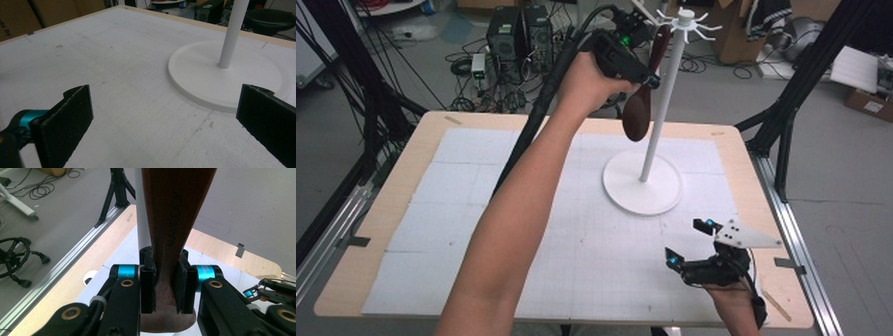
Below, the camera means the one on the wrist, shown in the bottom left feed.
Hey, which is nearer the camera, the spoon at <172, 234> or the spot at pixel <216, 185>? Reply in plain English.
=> For the spoon at <172, 234> versus the spot at pixel <216, 185>, closer to the camera is the spoon at <172, 234>.
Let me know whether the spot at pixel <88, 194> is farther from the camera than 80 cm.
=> yes
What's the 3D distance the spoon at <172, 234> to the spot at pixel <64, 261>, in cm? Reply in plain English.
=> The segment joining the spoon at <172, 234> and the spot at pixel <64, 261> has a length of 129.3 cm.
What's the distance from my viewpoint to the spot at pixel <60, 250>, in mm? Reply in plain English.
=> The spot at pixel <60, 250> lies at roughly 1229 mm from the camera.
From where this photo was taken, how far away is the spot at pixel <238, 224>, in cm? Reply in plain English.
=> The spot at pixel <238, 224> sits 144.7 cm from the camera.
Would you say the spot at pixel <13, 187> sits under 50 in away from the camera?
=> no
